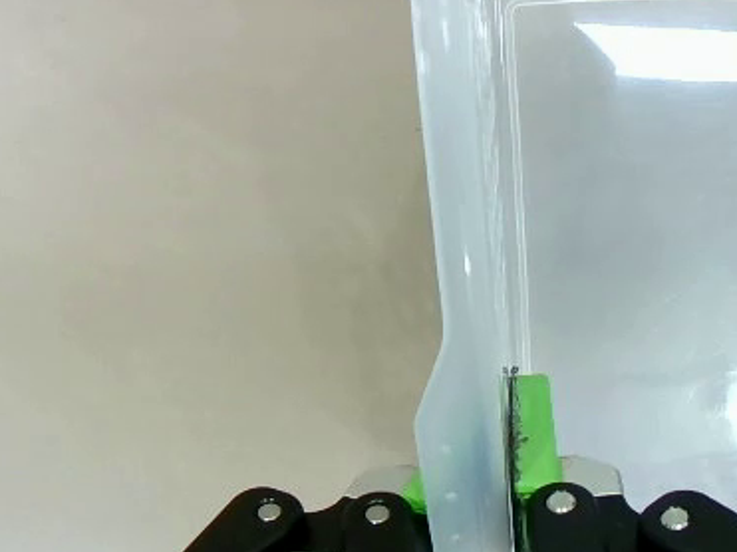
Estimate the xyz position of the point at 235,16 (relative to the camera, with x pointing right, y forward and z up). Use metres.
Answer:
(-0.034, 0.166, 0.062)

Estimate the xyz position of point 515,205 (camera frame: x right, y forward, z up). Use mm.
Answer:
(33, 162, 16)

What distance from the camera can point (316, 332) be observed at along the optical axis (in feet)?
0.67

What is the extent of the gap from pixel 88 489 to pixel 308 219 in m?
0.15

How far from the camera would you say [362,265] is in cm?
19.1

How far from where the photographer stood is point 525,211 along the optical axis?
16.2 cm

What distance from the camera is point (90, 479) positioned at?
24.9cm

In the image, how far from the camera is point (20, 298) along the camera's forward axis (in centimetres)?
21.6

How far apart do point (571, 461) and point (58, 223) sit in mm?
158

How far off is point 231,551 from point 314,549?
13 mm

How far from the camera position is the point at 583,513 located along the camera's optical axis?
0.10 meters

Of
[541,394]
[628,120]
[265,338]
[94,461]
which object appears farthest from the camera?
[94,461]

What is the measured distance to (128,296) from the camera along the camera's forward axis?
0.681 ft

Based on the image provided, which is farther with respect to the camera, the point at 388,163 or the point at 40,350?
the point at 40,350

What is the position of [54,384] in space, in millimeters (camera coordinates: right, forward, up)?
(-107, 230, -38)

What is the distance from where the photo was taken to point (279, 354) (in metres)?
0.21

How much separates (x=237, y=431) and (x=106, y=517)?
3.21 inches

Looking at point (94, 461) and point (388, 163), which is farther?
point (94, 461)

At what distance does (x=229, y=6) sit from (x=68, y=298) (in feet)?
0.34

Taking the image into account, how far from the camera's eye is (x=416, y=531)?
0.357 feet

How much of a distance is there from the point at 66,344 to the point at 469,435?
15.6cm

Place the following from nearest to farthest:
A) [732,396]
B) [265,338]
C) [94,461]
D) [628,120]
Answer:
[628,120], [732,396], [265,338], [94,461]

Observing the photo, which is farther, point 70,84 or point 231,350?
point 231,350
